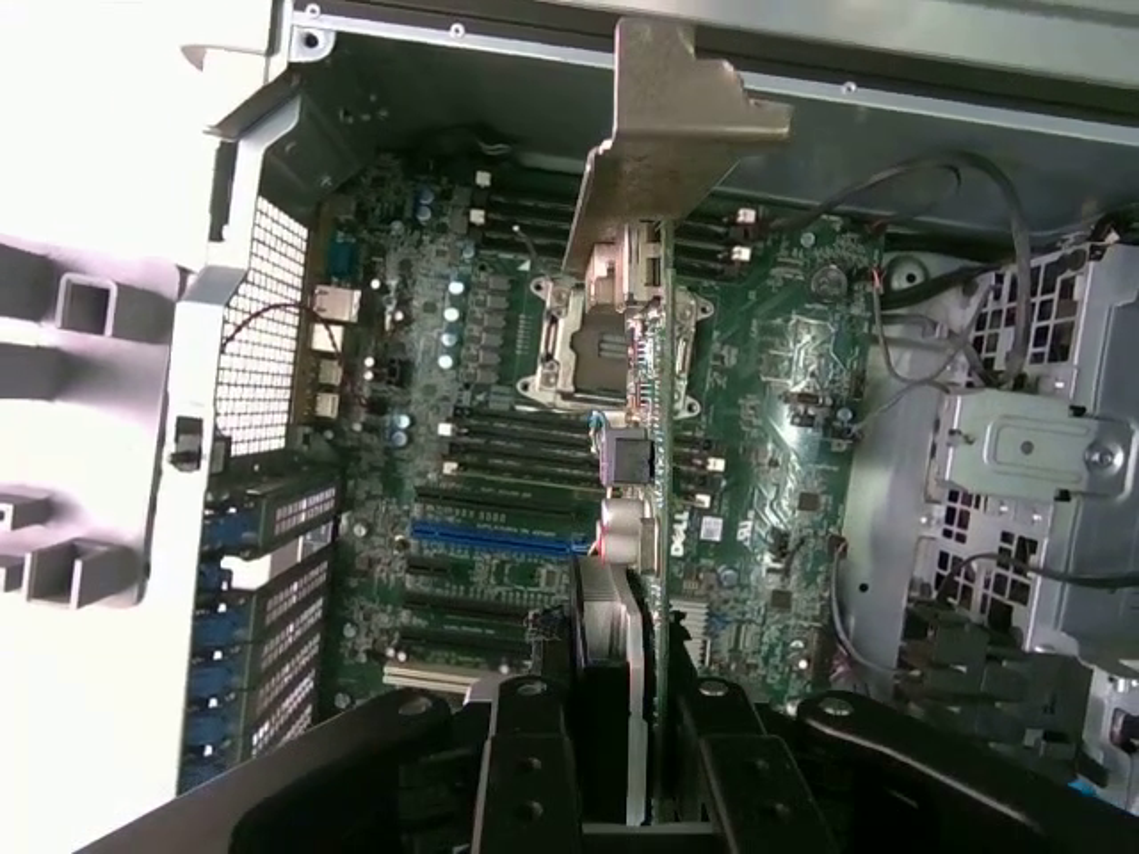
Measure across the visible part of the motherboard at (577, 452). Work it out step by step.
Physical size ≈ 30.1 cm
Edges: (313, 424), (846, 482)
Size in pixels = √((846 − 313)² + (482 − 424)²) = 536 px
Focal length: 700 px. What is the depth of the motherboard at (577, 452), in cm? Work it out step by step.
Distance = focal length × physical size ÷ size in pixels = 700 × 30.1 ÷ 536 = 39.3 cm
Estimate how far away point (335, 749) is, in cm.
8.9
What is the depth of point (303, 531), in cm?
34.1
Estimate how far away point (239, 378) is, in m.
0.297
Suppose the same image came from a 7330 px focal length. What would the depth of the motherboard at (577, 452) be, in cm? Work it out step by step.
Distance = focal length × physical size ÷ size in pixels = 7330 × 30.1 ÷ 536 = 411.6 cm
